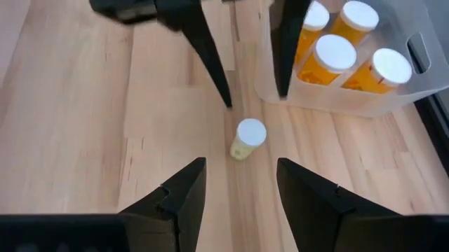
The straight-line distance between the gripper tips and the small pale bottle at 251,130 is 8.8 centimeters.
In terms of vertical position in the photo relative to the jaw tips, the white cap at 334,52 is further up.
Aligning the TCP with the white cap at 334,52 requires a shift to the right.
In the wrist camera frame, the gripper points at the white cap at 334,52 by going up.
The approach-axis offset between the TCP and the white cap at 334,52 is 15.1 centimeters.
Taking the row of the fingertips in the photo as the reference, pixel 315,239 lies below it.
